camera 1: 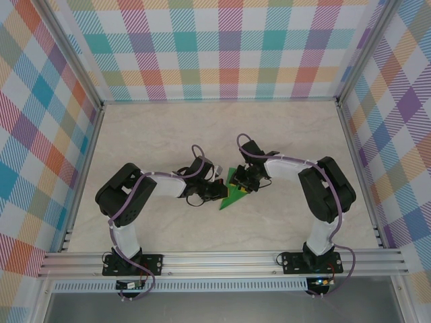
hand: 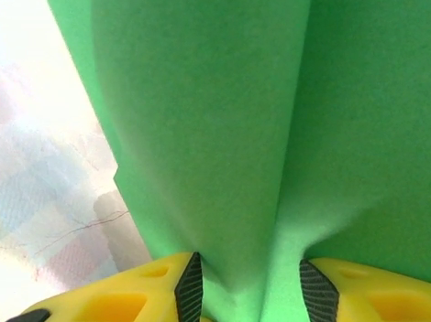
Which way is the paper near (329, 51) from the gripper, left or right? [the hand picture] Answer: Right, as far as I can tell.
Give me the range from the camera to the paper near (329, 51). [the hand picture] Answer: 60mm.
